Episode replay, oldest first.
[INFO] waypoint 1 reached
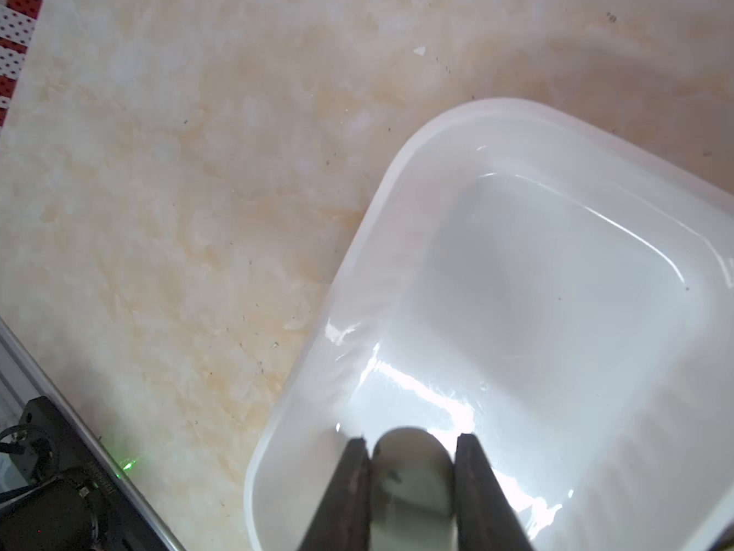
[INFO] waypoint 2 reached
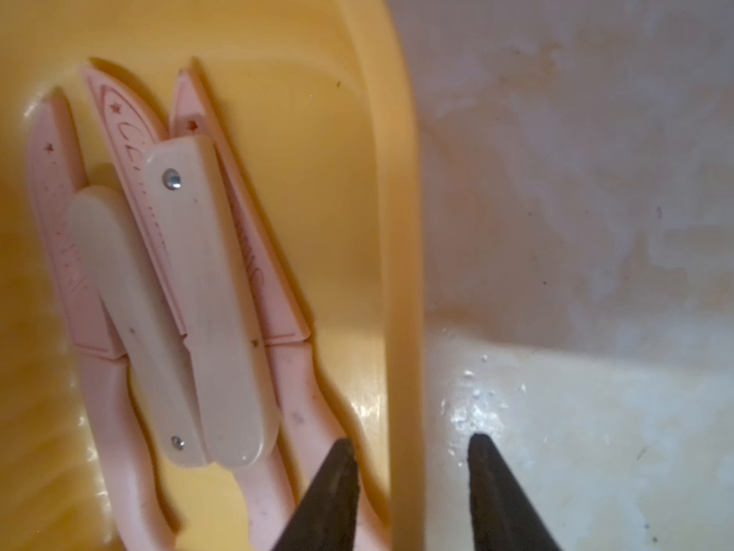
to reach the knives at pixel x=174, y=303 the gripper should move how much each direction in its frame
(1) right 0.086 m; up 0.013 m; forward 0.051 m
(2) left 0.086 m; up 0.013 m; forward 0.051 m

2

